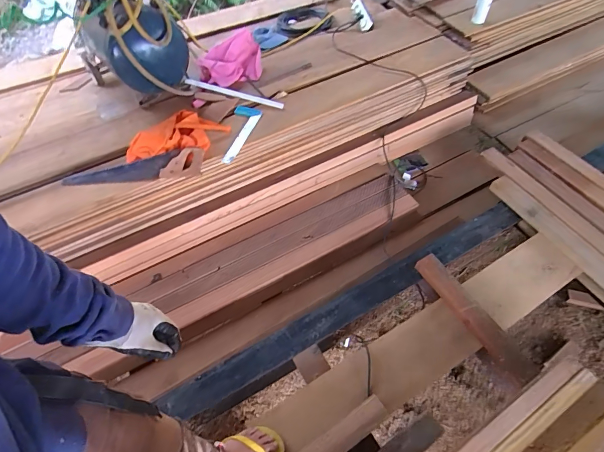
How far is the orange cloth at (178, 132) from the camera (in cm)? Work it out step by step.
Edges: (129, 142), (230, 128)
True size ≈ 38.2 cm
Apparent size = sqrt((230 - 129)^2 + (142 - 128)^2) = 102 px
Focal length ≈ 360 px
Depth = focal length * true size / apparent size = 360 * 38.2 / 102 = 134.8 cm
